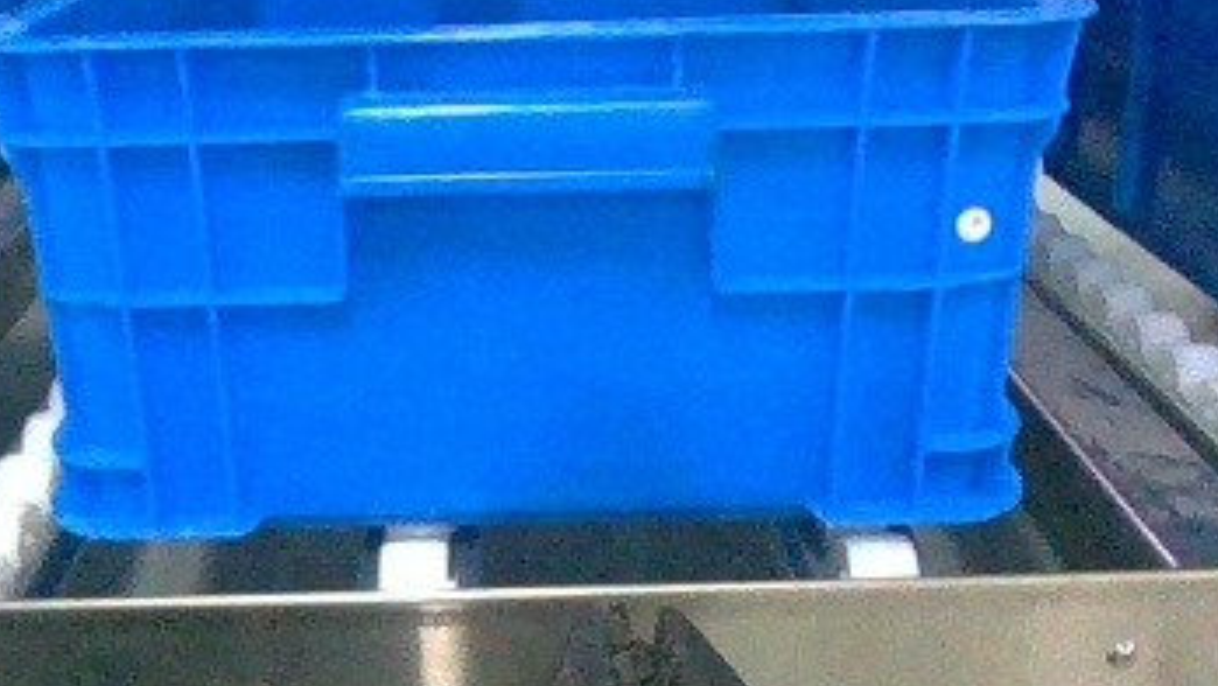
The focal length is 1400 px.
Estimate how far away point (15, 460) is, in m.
0.516
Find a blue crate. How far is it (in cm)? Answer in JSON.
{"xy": [512, 204], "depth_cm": 40.7}
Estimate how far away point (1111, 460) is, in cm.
44.5
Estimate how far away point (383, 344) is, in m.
0.426
